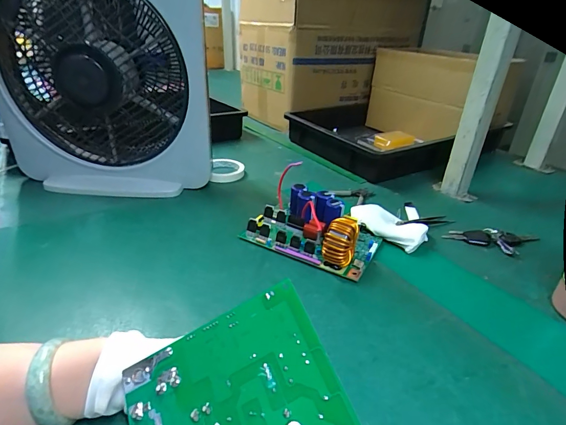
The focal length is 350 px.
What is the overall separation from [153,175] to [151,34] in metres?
0.252

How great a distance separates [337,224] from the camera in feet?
1.570

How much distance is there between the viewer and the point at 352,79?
3.450 feet

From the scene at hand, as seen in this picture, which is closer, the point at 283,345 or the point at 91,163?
the point at 283,345

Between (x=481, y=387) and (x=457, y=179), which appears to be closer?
(x=481, y=387)

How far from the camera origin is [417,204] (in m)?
0.711

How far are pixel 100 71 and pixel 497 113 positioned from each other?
3.069 ft

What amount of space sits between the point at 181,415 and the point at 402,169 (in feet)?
2.333

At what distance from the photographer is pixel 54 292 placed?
16.85 inches

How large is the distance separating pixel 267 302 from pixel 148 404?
0.340 feet

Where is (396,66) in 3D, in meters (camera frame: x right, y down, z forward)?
(0.316, -0.408, 0.977)

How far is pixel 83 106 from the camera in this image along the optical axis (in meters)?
0.565

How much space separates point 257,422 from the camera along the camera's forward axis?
0.212m

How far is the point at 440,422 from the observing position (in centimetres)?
31.8

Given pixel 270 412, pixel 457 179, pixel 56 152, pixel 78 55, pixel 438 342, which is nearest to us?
pixel 270 412

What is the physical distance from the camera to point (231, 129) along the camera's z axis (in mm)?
967

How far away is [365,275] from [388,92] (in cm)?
76.4

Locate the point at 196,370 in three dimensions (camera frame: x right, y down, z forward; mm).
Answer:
(-58, 107, 237)

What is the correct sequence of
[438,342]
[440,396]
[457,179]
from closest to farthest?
[440,396], [438,342], [457,179]

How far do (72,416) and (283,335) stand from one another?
0.184 metres

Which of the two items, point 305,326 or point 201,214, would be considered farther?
point 201,214

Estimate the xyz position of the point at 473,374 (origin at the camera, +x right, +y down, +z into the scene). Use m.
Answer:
(0.196, 0.167, 0.361)

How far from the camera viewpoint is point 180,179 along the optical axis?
68.6 centimetres
